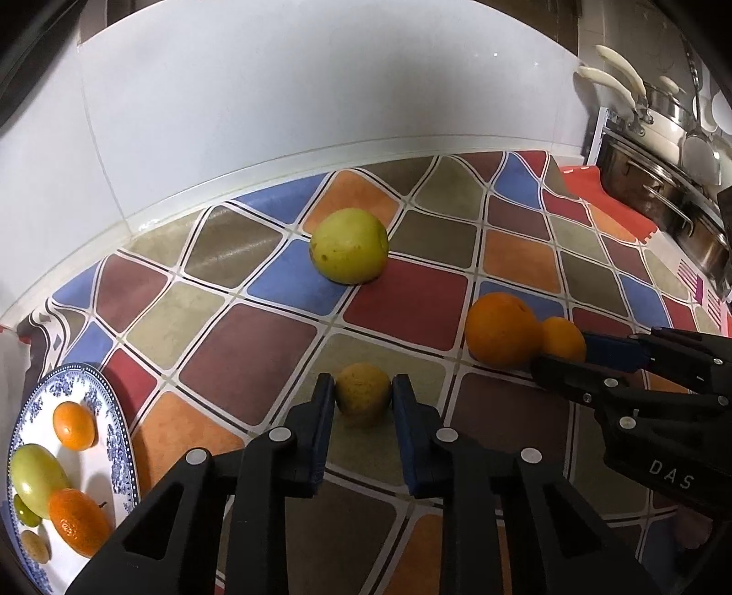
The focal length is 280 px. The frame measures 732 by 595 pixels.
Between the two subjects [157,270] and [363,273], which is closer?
[363,273]

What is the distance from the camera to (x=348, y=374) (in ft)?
0.391

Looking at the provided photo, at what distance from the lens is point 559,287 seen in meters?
0.179

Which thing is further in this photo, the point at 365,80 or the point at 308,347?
the point at 365,80

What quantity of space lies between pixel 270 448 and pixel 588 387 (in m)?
0.127

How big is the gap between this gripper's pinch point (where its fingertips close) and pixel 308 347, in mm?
40

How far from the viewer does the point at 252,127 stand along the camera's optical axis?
0.596ft

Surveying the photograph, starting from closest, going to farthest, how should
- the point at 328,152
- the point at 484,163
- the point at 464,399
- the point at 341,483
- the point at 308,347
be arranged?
the point at 341,483 → the point at 464,399 → the point at 308,347 → the point at 328,152 → the point at 484,163

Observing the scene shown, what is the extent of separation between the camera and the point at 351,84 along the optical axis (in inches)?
7.34

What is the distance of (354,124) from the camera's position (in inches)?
8.55

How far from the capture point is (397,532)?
0.290ft

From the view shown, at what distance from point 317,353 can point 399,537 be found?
102mm

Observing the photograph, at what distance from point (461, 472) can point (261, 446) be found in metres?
0.056

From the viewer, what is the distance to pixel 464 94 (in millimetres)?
226

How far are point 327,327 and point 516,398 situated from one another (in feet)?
0.368

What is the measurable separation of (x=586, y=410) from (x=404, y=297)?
134 mm

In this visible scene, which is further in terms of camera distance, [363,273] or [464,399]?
[363,273]

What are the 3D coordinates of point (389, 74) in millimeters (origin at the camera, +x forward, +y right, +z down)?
(189, 24, -216)

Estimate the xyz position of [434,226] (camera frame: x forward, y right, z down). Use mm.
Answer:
(232, 62, -74)

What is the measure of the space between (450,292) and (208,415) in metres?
0.163

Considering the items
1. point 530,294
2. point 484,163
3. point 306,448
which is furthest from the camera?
point 484,163

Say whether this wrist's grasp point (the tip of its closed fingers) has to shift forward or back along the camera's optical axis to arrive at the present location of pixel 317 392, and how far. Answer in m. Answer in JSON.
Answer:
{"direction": "back", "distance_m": 0.024}

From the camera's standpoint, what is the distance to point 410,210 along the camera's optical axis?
0.813 feet

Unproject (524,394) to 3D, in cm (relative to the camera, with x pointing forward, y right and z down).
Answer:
(12.7, 8.5, 4.4)

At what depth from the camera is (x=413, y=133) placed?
24.5 centimetres

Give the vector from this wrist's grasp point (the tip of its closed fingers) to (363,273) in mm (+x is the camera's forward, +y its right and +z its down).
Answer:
(39, 1, -57)

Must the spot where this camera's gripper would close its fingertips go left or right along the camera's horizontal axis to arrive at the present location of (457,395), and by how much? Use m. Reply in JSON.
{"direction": "right", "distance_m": 0.047}
